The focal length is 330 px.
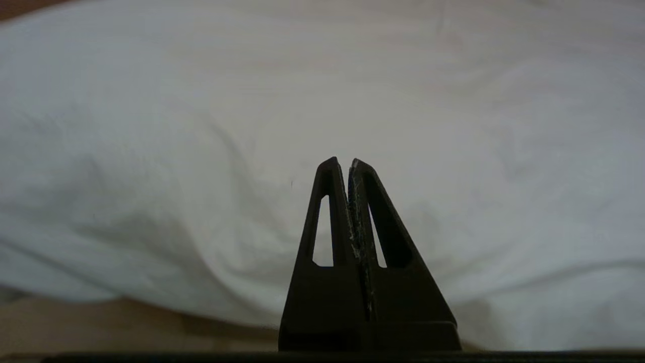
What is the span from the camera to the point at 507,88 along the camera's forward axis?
45.2 cm

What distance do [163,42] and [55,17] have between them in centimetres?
14.5

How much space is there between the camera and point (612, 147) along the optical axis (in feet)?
1.242

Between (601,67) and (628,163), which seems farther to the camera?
(601,67)

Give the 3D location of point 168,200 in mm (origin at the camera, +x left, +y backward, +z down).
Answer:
(160, -333, 16)

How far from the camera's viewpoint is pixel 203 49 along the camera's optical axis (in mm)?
428

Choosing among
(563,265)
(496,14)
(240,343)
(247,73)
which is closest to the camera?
(563,265)

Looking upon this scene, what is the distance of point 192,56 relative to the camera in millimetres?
414

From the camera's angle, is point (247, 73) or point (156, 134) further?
point (247, 73)

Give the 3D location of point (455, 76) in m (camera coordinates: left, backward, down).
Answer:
(-0.192, -0.472, -0.157)

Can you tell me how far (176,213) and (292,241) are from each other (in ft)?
0.402

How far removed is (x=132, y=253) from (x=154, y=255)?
0.027 m

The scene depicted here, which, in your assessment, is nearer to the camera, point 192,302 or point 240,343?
point 192,302

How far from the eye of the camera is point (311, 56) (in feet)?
1.526

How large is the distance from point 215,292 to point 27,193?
22.3cm

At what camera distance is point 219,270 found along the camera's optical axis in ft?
1.125

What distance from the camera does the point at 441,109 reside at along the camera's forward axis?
39.8 cm

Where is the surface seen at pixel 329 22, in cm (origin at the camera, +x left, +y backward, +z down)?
(-1.0, -61.4, -30.7)

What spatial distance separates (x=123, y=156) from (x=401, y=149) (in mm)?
295

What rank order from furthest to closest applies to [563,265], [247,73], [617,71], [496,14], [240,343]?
[496,14]
[240,343]
[617,71]
[247,73]
[563,265]

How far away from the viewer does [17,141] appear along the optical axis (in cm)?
34.0

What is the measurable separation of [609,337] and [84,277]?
0.611m

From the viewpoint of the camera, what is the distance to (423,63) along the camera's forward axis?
499 mm
